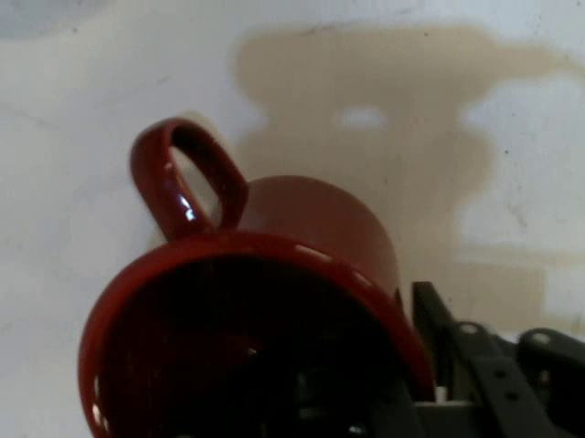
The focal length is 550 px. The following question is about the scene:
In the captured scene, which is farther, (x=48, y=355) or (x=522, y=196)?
(x=48, y=355)

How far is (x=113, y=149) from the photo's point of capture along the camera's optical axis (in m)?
0.225

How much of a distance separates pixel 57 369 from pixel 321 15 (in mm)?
198

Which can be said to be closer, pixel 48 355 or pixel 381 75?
pixel 381 75

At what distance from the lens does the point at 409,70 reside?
20.1 cm

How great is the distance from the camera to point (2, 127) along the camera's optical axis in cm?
22.8

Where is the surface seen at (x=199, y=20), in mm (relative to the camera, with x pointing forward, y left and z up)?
(205, 34, 73)

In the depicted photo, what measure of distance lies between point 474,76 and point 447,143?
0.026 m

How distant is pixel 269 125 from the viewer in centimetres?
21.4

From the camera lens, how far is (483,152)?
0.679 ft

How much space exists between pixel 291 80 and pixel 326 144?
2.8cm

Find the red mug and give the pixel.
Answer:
[311, 228]

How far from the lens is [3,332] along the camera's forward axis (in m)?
0.260

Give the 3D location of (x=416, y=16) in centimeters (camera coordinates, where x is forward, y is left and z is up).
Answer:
(19.6, -4.3, 7.1)

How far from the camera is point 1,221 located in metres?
0.241

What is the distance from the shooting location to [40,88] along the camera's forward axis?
0.221m

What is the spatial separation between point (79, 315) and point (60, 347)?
0.066ft
